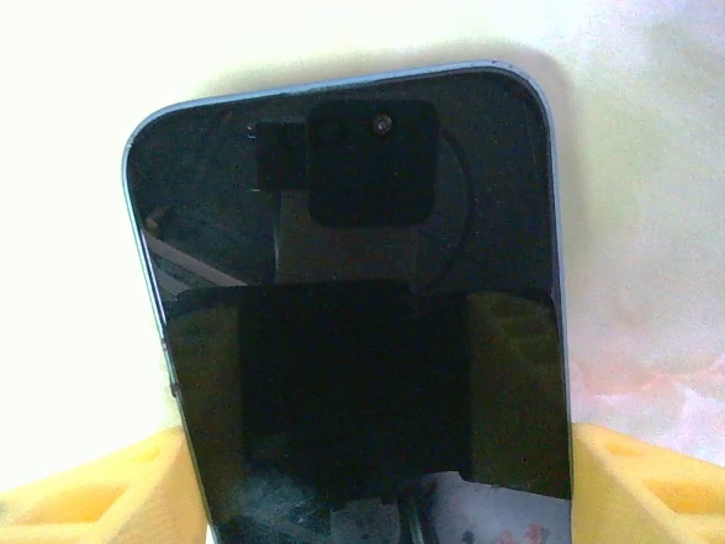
Q1. From the dark-screened phone at (x=349, y=315), how far is pixel (x=697, y=316)? A rough figure will do.
A1. As the crow flies, the dark-screened phone at (x=349, y=315) to pixel (x=697, y=316) is 7 centimeters.

Q2. What distance is pixel (x=200, y=143) from the camera at? A rough figure will do.
A2. Seen from the camera, pixel (x=200, y=143) lies at a depth of 8 centimeters.

Q3. Tell me the distance from the viewpoint to pixel (x=40, y=522). A rough figure will do.
A3. The estimated depth of pixel (x=40, y=522) from the camera is 7 centimeters.

Q4. Depth estimate for the dark-screened phone at (x=349, y=315), please. A rough figure will do.
A4. Looking through the camera, the dark-screened phone at (x=349, y=315) is about 9 centimeters away.

Q5. what depth is pixel (x=488, y=67) at
A rough figure will do.
A5. Pixel (x=488, y=67) has a depth from the camera of 8 centimeters.

Q6. In terms of distance to the camera, which is greater: pixel (x=172, y=529) or pixel (x=697, y=316)?
A6. Comparing pixel (x=697, y=316) and pixel (x=172, y=529), the more distant object is pixel (x=697, y=316).

